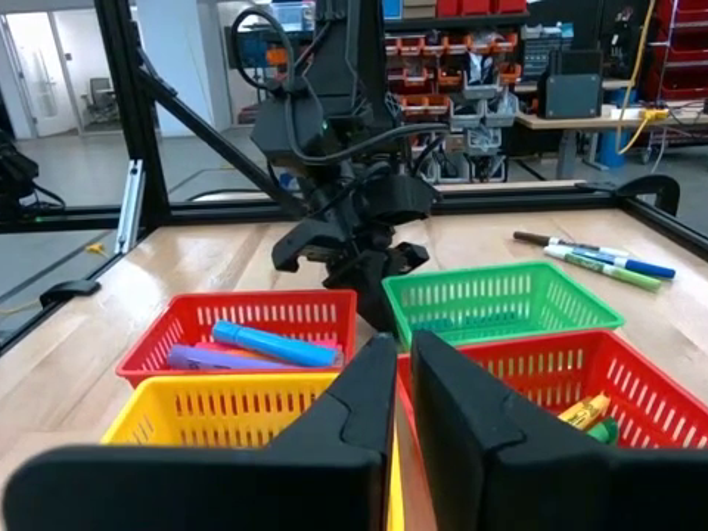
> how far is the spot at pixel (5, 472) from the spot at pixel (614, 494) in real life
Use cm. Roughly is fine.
38 cm
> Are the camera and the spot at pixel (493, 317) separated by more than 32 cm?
yes
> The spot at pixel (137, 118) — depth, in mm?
710 mm
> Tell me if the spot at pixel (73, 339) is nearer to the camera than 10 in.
no
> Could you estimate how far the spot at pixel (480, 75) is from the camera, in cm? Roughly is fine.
213 cm
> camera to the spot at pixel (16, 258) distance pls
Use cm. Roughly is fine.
324 cm
